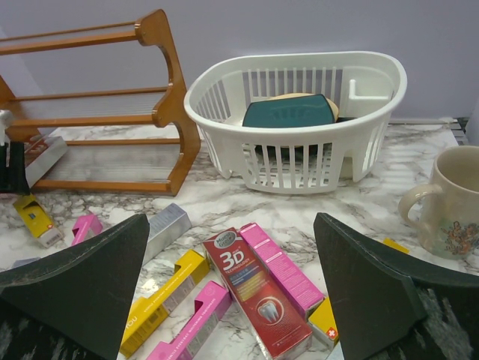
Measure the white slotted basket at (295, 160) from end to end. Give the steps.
Actual span ≈ 30.8 cm
Edges: (199, 128), (388, 119)
Span in pixels = √((388 − 199)² + (128 − 119)²) = 189 px
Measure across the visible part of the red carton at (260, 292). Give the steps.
Actual span ≈ 5.4 cm
Edges: (239, 305), (276, 283)
Span in pixels = √((276 − 239)² + (305 − 283)²) = 43 px
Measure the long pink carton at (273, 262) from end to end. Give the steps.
Actual span ≈ 16.1 cm
Edges: (241, 227), (315, 308)
Span in pixels = √((315 − 241)² + (308 − 227)²) = 110 px
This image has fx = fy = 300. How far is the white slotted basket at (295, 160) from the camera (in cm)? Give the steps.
Depth = focal length × actual span / span in pixels = 300 × 30.8 / 189 = 48.9 cm
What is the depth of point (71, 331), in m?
0.082
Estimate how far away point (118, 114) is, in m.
0.587
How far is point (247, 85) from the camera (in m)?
0.734
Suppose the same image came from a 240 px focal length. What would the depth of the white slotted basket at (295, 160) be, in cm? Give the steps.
Depth = focal length × actual span / span in pixels = 240 × 30.8 / 189 = 39.1 cm
